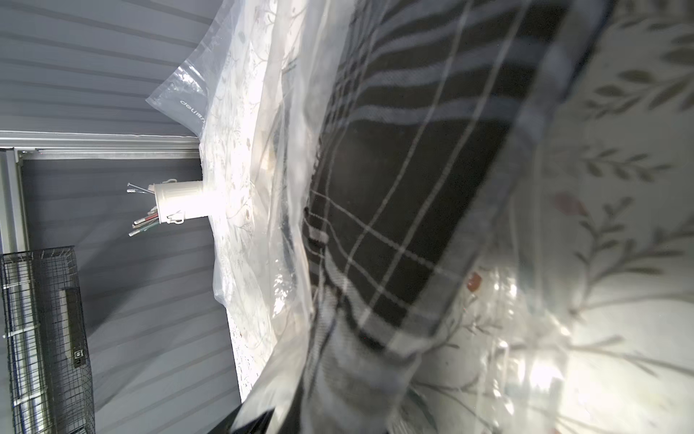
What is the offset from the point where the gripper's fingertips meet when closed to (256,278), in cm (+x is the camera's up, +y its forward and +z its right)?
(-4.5, 29.4, -13.2)

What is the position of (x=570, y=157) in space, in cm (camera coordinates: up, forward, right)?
(1.9, 8.6, 8.2)

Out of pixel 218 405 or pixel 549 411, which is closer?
pixel 549 411

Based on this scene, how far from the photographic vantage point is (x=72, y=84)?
437 millimetres

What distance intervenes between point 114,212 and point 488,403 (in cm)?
79.5

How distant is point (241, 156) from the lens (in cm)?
37.4

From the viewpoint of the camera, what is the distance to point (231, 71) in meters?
0.361

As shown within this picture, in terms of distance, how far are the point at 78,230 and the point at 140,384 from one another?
14.41 inches

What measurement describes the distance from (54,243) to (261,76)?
628mm

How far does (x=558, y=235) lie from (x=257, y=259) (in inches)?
14.01

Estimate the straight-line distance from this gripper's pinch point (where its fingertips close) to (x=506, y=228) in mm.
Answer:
85

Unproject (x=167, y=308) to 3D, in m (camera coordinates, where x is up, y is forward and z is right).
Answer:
(-0.227, 0.628, -0.443)

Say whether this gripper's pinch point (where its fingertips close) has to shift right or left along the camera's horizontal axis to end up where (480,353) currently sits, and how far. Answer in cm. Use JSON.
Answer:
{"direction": "right", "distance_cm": 7.0}

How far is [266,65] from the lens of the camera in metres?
0.265

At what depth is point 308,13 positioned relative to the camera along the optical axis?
0.191m

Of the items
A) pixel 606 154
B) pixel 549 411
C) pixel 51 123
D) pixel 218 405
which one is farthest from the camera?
pixel 218 405

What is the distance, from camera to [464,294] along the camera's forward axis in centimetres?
12.4

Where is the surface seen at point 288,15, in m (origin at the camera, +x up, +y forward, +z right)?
(0.164, 0.215, -0.044)

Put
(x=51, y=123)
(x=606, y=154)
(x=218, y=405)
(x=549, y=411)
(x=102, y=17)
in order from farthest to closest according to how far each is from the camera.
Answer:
(x=218, y=405) → (x=51, y=123) → (x=102, y=17) → (x=549, y=411) → (x=606, y=154)

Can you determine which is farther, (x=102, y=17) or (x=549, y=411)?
(x=102, y=17)

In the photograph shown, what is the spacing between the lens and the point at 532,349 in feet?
0.337

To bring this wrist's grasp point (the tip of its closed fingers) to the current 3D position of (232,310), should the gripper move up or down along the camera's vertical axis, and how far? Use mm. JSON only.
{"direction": "down", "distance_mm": 157}

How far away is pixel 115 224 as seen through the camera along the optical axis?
23.50 inches

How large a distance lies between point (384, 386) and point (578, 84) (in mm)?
113

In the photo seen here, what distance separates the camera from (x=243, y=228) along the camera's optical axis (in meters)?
0.411

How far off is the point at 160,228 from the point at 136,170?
0.151 metres

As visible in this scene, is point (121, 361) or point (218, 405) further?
point (218, 405)
